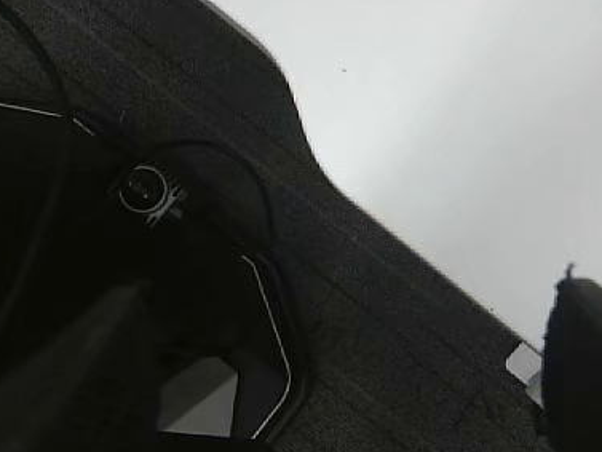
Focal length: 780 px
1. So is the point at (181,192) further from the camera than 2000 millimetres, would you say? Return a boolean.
False
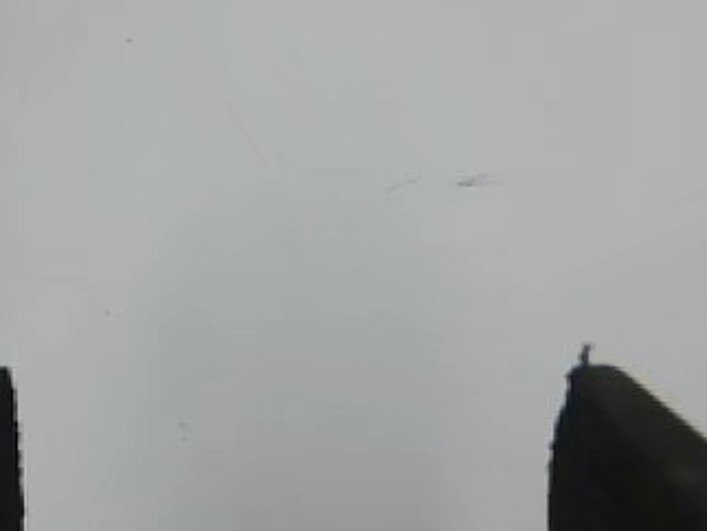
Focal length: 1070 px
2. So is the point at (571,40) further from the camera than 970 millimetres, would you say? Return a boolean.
False
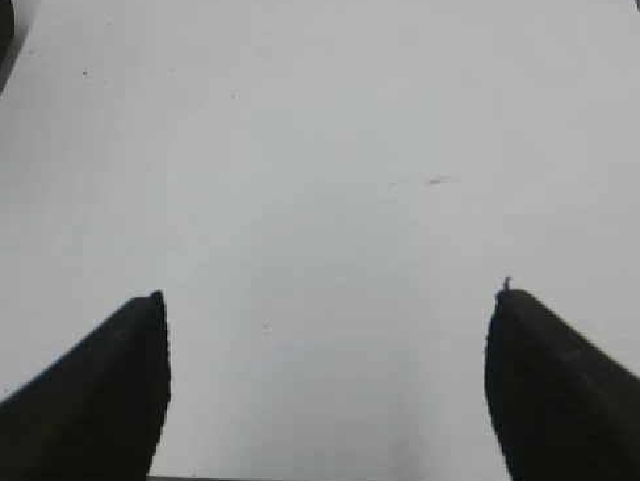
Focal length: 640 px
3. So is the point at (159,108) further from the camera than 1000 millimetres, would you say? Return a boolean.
False
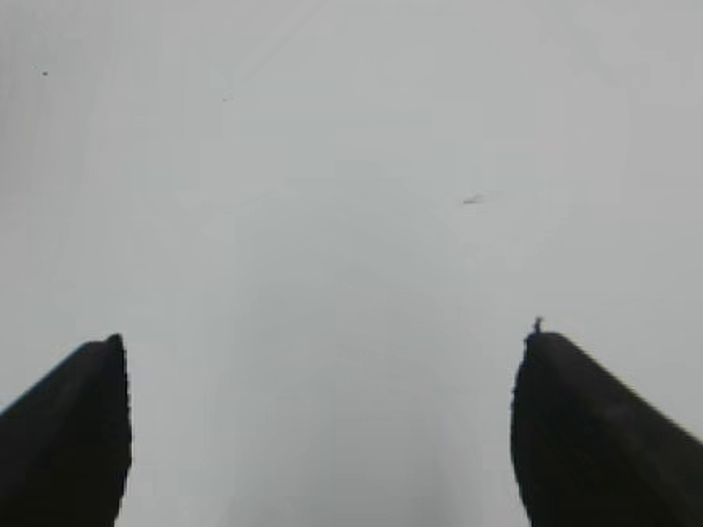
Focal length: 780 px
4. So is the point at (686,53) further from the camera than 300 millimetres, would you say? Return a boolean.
True
